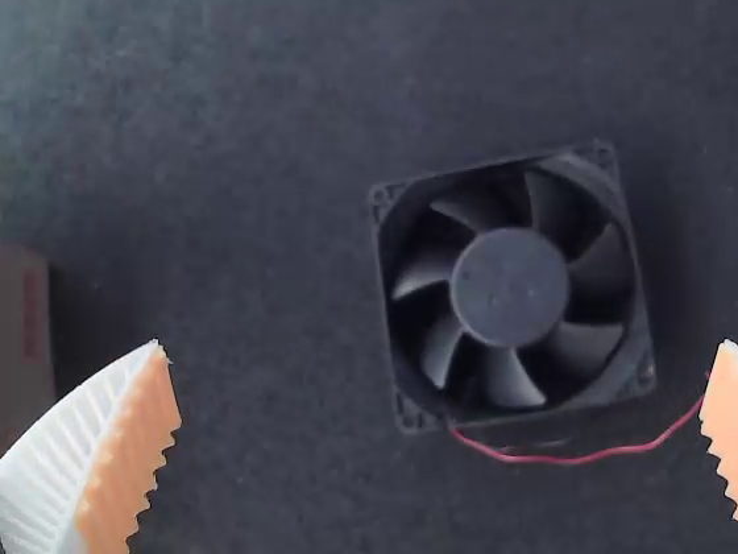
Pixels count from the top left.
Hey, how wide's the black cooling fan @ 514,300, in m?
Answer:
0.092
